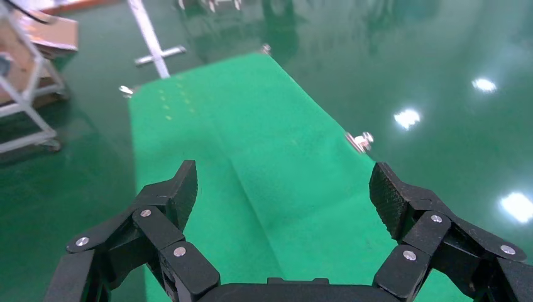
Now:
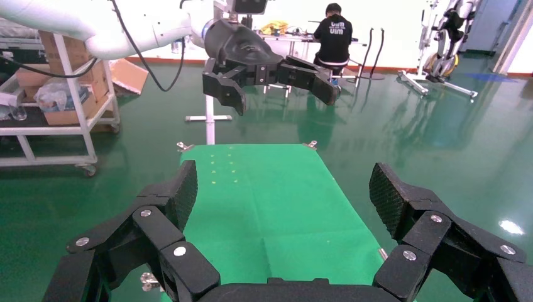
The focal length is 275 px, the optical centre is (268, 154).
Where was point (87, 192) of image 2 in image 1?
[60, 167]
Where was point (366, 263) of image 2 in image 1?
[336, 154]
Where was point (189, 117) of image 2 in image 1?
[139, 61]
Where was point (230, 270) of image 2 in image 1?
[203, 197]
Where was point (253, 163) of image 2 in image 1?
[206, 87]
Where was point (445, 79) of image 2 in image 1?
out of view
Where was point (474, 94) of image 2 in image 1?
out of view
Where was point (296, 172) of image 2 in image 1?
[253, 84]
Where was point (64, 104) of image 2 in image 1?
out of view
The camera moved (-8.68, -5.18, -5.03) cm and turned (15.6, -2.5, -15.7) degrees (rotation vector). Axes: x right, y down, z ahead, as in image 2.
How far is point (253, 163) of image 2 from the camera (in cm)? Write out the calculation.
Same point in image 1: (206, 87)
Lens distortion: small
With the camera's turn undone = (206, 87) rotated by (-15.6, 2.5, 15.7) degrees = (230, 151)
Disparity in x = 230 − 253 = -23 px
Pixels from centre = 230 − 268 = -38 px
Depth = (focal length × move right − pixels from centre × move ahead) / disparity = (275 × (-8.68) − (-38) × (-5.03)) / (-23) = (-2387 − 191.14) / (-23) = -2578.14 / (-23) = 112.1 cm
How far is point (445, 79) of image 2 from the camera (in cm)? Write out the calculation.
Same point in image 1: out of view, so can't triangulate
Depth ≈ 446.6 cm
